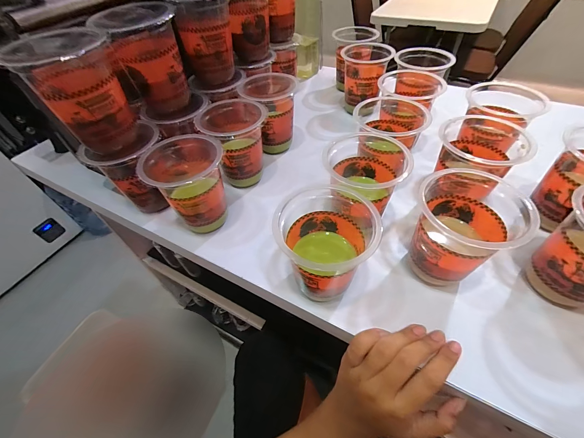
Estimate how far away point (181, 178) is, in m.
0.295
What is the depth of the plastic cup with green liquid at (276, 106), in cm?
43.2
